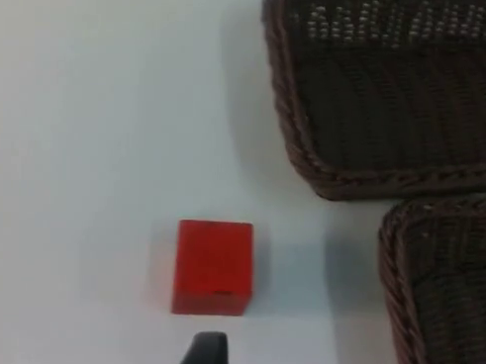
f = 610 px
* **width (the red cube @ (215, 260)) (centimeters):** 4.7
